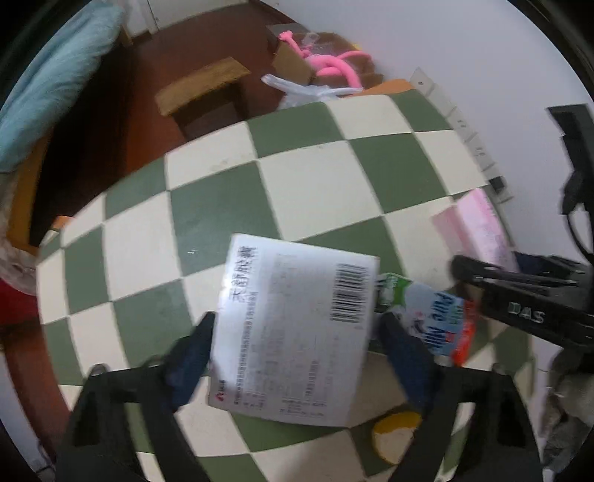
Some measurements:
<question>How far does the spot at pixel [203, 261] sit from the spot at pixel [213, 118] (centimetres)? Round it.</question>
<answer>68cm</answer>
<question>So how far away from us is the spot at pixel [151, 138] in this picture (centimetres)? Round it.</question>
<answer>68cm</answer>
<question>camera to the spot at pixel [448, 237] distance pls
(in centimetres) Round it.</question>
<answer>17cm</answer>
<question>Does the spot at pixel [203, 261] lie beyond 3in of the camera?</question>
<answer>Yes</answer>
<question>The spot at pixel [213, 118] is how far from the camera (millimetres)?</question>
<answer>622mm</answer>
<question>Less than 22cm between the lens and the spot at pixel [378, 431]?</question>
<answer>Yes</answer>
